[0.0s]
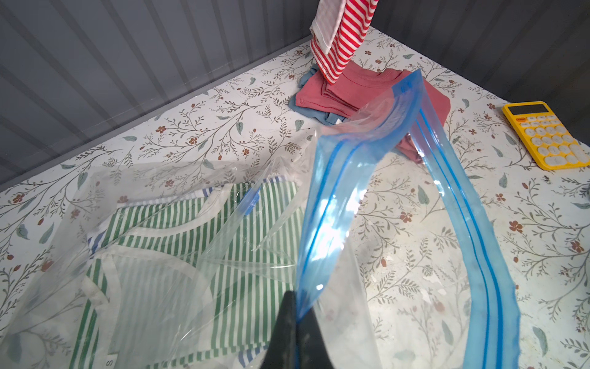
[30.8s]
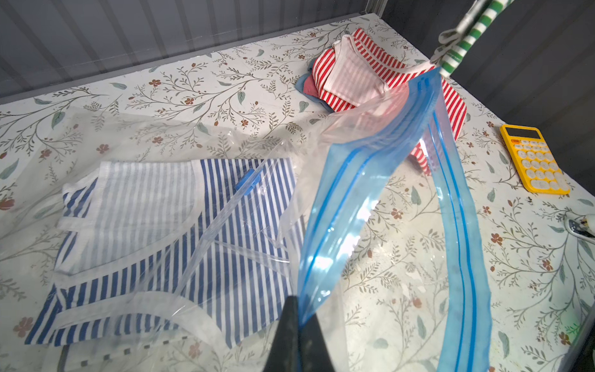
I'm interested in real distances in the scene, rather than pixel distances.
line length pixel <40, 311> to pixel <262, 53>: 50 cm
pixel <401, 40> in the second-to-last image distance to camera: 58 cm
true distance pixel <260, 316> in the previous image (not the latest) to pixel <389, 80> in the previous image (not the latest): 47 cm
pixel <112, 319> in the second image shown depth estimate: 23 cm
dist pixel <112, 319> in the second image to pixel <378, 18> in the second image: 81 cm
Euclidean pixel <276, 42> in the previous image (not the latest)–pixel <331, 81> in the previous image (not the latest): 25 cm
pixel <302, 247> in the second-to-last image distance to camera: 9 cm
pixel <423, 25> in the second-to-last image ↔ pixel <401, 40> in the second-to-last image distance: 6 cm
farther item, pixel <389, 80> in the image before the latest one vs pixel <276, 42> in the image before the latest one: pixel <276, 42> in the image before the latest one
